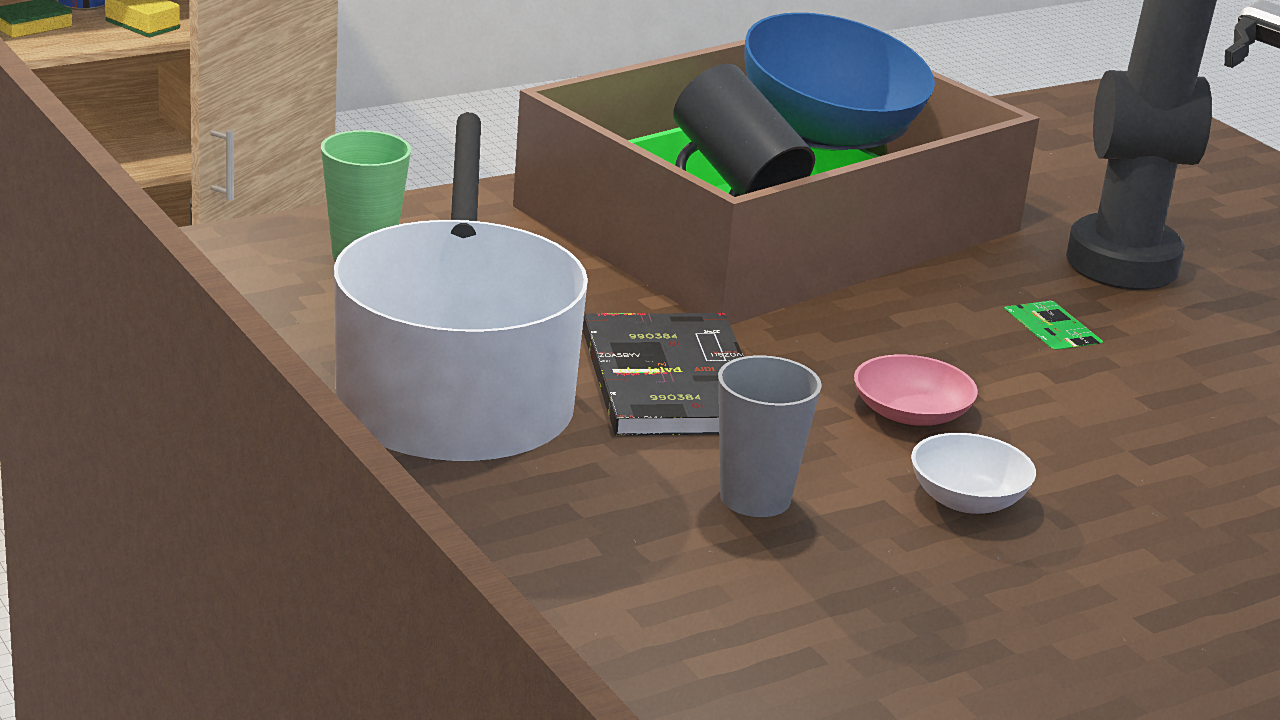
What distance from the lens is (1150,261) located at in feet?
7.00

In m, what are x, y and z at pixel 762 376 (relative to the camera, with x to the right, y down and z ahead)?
(0.094, 0.013, 1.746)

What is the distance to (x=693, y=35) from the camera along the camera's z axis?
17.004ft

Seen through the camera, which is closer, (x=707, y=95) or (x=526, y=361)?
(x=526, y=361)

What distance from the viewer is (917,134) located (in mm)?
2307

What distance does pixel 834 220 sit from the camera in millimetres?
2051

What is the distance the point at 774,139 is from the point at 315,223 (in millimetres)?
446

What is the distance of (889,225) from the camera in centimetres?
210.7

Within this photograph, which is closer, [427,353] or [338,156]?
[427,353]

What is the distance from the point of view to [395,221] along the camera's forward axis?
6.721 ft

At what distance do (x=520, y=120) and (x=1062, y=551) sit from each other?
0.72 metres

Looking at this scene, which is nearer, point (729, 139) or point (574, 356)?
point (574, 356)

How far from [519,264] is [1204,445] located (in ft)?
1.93

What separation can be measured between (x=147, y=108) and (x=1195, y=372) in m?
2.07

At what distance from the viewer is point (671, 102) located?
7.456ft

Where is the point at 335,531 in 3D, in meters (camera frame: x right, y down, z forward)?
(-0.190, 0.107, 1.426)

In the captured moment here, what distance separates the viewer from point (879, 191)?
2076 millimetres
